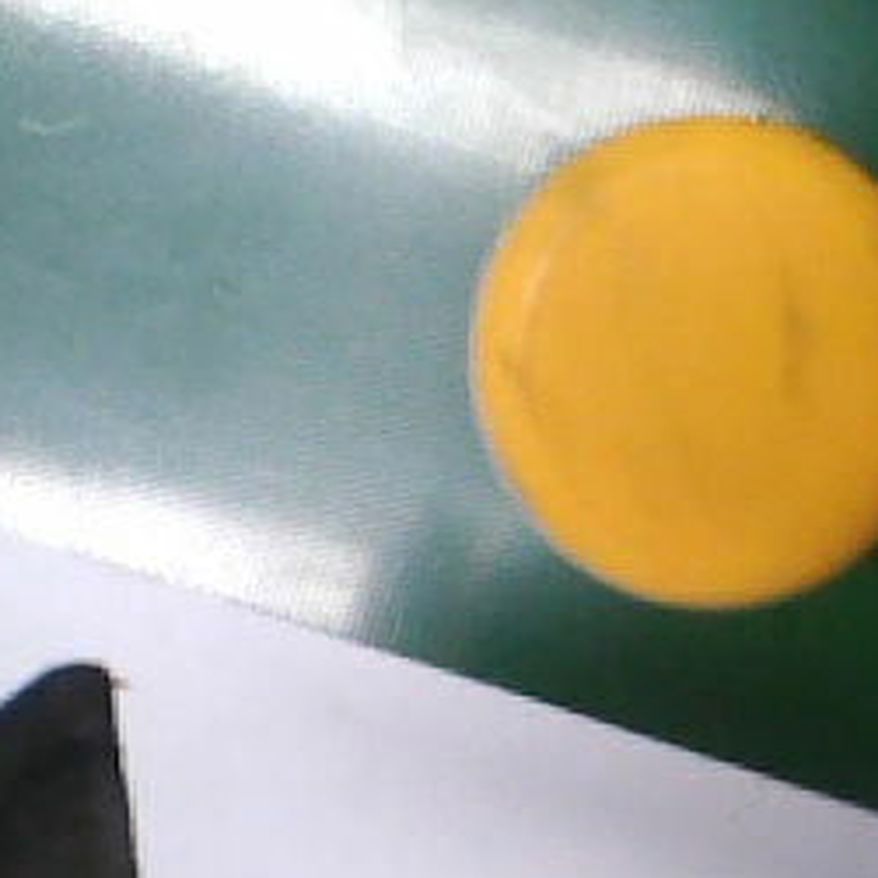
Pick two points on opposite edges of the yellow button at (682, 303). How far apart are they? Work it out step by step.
Actual size ≈ 4.2 cm
Opposite edges: (602, 142), (821, 580)
Size in pixels = sqrt((821 - 602)^2 + (580 - 142)^2) = 490 px
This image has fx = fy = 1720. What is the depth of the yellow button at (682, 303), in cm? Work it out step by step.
Depth = focal length * actual size / size in pixels = 1720 * 4.2 / 490 = 14.7 cm
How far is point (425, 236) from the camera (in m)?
0.208
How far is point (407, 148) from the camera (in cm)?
20.7
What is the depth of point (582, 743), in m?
0.284
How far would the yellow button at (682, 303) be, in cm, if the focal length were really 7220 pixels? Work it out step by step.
Depth = focal length * actual size / size in pixels = 7220 * 4.2 / 490 = 61.9 cm
